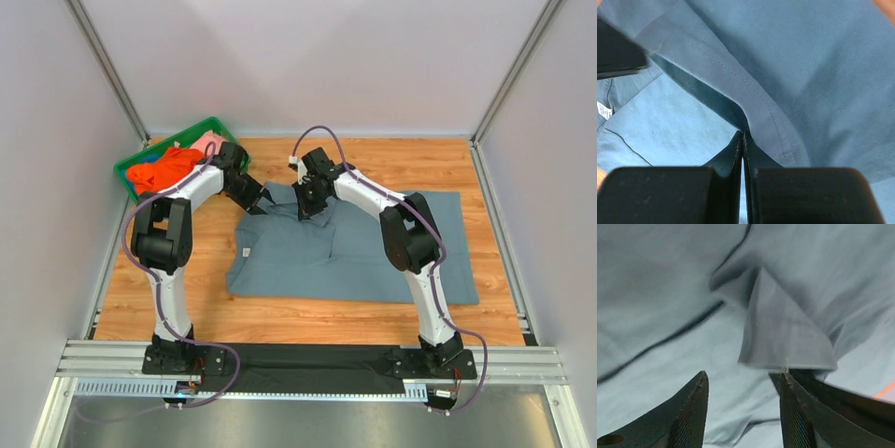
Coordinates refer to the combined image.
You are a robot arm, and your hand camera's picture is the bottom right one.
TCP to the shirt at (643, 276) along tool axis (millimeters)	23
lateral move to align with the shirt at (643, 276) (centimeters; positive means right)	-4.2
